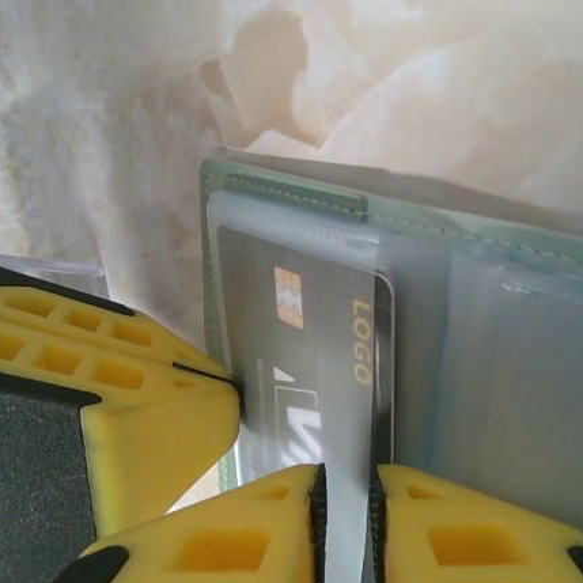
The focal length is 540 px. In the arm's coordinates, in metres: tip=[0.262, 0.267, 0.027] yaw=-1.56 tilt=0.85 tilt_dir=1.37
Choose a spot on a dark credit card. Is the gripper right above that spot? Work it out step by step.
Dark credit card: at (306, 351)
Where the gripper would land: (379, 472)
Error right in the image ≈ -0.020 m
Error up in the image ≈ 0.018 m
Image right, in the arm's axes = (cos(yaw), sin(yaw)) = (cos(-1.56), sin(-1.56)) = (0.011, -1.000)
Image up, in the arm's axes = (-sin(yaw), cos(yaw)) = (1.000, 0.011)
Move = error right * image right + error up * image up = -0.020 * (0.011, -1.000) + 0.018 * (1.000, 0.011) = (0.018, 0.020) m
Goal = tip + move = (0.262, 0.267) + (0.018, 0.020) = (0.280, 0.287) m
Length of the move = sqrt(0.018^2 + 0.020^2) = 0.027 m
Lined up (within 0.02 m)? 0.027 >= 0.02, so no
